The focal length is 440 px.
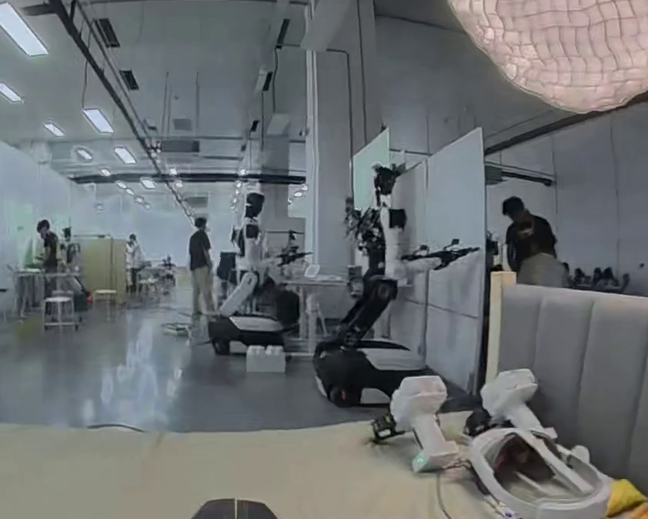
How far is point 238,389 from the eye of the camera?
2.955 m

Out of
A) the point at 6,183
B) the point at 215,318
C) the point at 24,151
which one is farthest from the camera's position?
the point at 24,151

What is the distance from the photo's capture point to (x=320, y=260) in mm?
5951

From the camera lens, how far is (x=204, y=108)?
25.024ft

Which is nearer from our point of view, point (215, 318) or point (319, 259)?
point (215, 318)

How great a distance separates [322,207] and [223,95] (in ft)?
10.933

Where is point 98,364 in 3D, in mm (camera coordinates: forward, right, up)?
(3389, -1959, -903)

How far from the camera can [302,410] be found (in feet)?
8.410

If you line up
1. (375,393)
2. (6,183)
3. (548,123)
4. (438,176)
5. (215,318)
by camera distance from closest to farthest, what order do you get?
(375,393)
(438,176)
(215,318)
(6,183)
(548,123)

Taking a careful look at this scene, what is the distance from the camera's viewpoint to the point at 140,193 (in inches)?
271.81

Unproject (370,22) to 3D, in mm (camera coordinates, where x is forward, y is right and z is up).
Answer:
(6247, 843, 3666)

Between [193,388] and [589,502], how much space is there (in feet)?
9.279

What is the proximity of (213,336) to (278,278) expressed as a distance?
2.775 feet

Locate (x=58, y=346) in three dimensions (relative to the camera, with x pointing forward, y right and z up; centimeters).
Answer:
(387.6, -273.7, -86.8)

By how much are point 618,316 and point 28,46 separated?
5.419 meters

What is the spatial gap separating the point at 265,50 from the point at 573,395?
7.019 meters

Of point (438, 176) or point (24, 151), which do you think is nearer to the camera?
point (438, 176)

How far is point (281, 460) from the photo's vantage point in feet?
2.651

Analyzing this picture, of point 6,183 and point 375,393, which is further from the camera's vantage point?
point 6,183

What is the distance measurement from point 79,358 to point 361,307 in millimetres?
2665

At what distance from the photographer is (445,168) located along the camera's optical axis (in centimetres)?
322.3

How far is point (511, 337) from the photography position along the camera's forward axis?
1.076 metres

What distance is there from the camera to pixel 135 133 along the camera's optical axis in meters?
7.009
